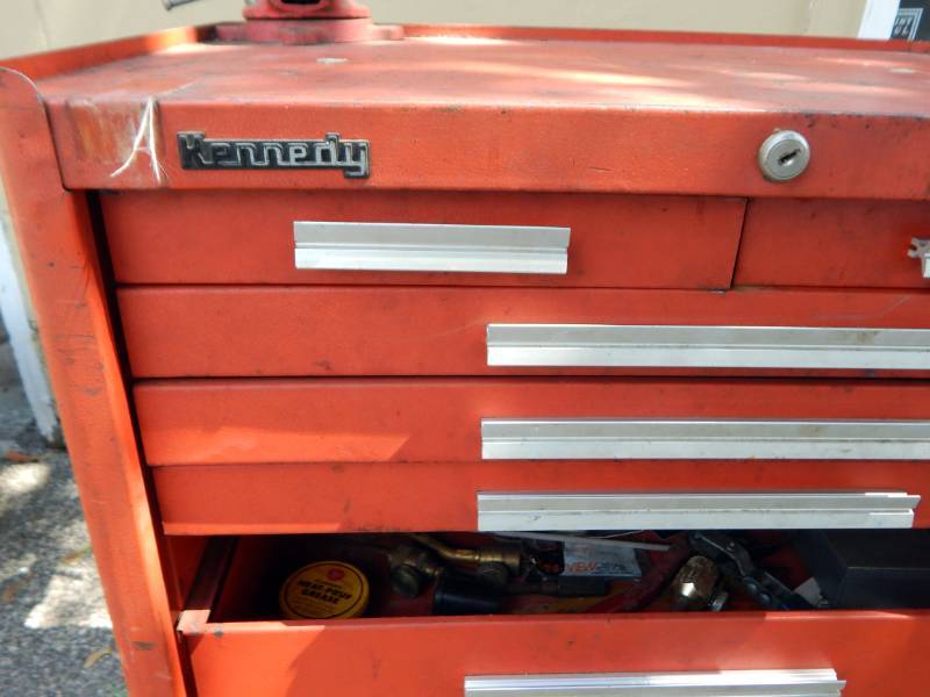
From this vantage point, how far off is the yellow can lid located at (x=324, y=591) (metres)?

0.603 metres

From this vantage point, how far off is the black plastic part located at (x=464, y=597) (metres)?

0.579 metres

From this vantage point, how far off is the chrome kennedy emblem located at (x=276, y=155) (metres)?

0.403 metres

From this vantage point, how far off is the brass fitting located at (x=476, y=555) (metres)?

0.614 metres

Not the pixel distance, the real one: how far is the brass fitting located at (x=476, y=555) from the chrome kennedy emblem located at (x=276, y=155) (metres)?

0.317 metres

